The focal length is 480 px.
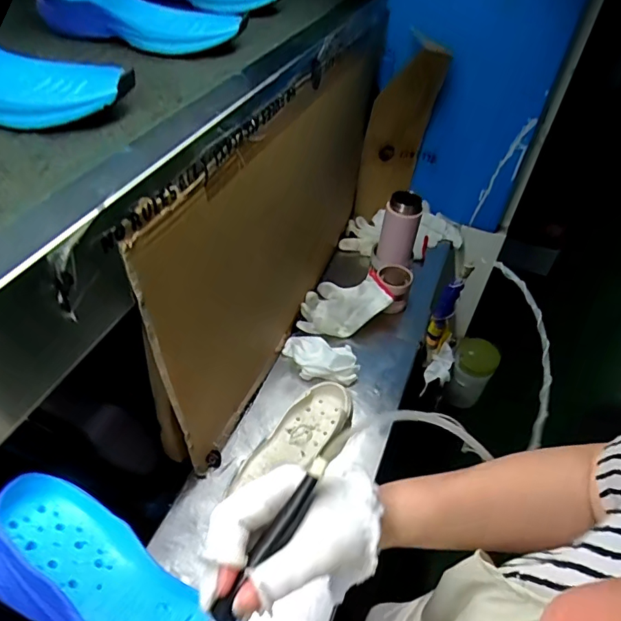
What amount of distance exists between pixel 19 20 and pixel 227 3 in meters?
0.263

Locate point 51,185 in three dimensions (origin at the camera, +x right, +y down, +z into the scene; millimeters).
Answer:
(-187, -89, 358)

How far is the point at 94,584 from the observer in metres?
0.316

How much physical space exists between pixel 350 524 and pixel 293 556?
4.0 centimetres

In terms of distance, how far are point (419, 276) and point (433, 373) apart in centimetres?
23.6

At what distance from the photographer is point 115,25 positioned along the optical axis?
578mm

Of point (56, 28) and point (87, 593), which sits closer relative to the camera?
point (87, 593)

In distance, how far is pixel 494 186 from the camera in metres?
1.074

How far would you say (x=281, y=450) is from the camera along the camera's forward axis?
0.658 meters

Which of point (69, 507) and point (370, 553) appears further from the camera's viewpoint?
point (69, 507)

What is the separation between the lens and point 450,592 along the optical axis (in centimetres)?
32.5

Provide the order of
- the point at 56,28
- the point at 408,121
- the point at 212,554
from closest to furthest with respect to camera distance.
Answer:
the point at 212,554 → the point at 56,28 → the point at 408,121

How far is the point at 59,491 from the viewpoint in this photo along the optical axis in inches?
13.93

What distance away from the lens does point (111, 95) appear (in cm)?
41.9

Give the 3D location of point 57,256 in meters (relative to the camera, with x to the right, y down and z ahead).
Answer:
(-0.159, -0.033, 0.309)

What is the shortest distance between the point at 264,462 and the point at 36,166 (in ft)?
1.440

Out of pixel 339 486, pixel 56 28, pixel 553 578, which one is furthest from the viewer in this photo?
pixel 56 28

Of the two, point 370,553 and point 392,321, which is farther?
point 392,321

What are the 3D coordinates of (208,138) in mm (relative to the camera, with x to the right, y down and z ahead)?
(-91, -154, 448)

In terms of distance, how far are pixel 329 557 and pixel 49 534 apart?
0.673 feet

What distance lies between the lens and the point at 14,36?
2.063ft

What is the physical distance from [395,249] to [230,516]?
0.737 metres

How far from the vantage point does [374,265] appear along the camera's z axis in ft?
3.063
